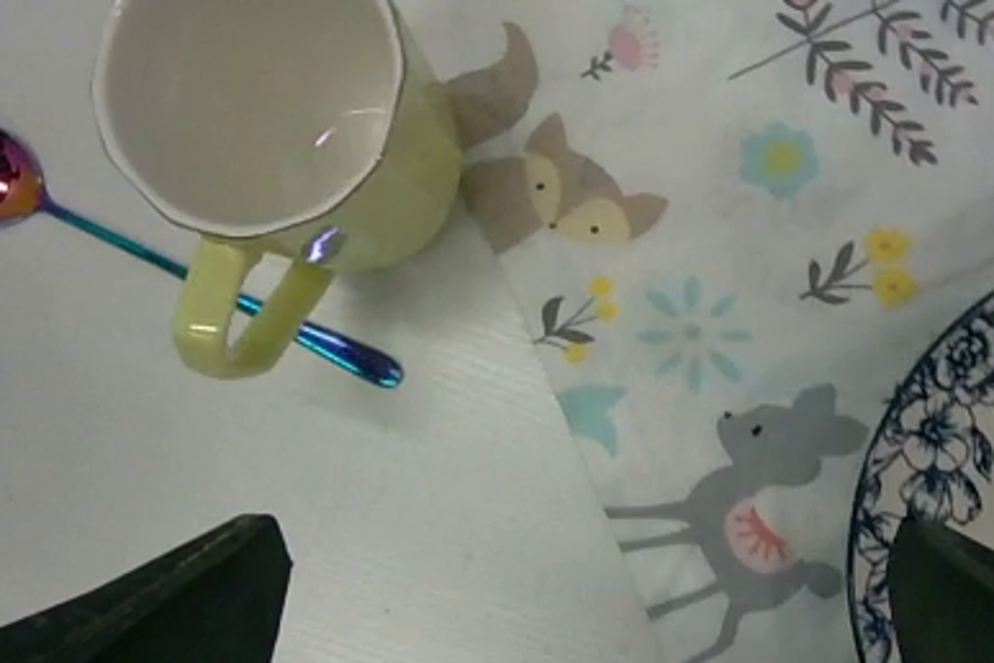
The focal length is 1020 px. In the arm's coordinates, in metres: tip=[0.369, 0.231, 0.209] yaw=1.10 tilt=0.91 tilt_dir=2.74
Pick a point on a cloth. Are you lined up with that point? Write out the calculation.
Cloth: pixel (933, 37)
Where the gripper would land if lowered straight down: (643, 485)
Gap right in the picture ≈ 0.101 m
Gap up in the picture ≈ 0.152 m
Picture right, in the arm's axes = (cos(yaw), sin(yaw)) = (cos(1.10), sin(1.10)) = (0.454, 0.891)
Picture up, in the arm's axes = (-sin(yaw), cos(yaw)) = (-0.891, 0.454)
Move = gap right × picture right + gap up × picture up = 0.101 × (0.454, 0.891) + 0.152 × (-0.891, 0.454) = (-0.090, 0.159) m
Goal = tip + move = (0.369, 0.231) + (-0.090, 0.159) = (0.279, 0.390) m
Distance to move = √((-0.090)² + 0.159²) = 0.183 m
Lined up (within 0.02 m)? 0.183 ≥ 0.02, so no
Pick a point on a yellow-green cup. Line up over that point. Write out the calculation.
Yellow-green cup: pixel (265, 96)
Where the gripper would land if lowered straight down: (643, 485)
Gap right in the picture ≈ -0.101 m
Gap up in the picture ≈ 0.113 m
Picture right, in the arm's axes = (cos(yaw), sin(yaw)) = (cos(1.10), sin(1.10)) = (0.454, 0.891)
Picture up, in the arm's axes = (-sin(yaw), cos(yaw)) = (-0.891, 0.454)
Move = gap right × picture right + gap up × picture up = -0.101 × (0.454, 0.891) + 0.113 × (-0.891, 0.454) = (-0.147, -0.039) m
Goal = tip + move = (0.369, 0.231) + (-0.147, -0.039) = (0.222, 0.192) m
Distance to move = √((-0.147)² + (-0.039)²) = 0.152 m
Lined up already (within 0.02 m)? 0.152 ≥ 0.02, so no
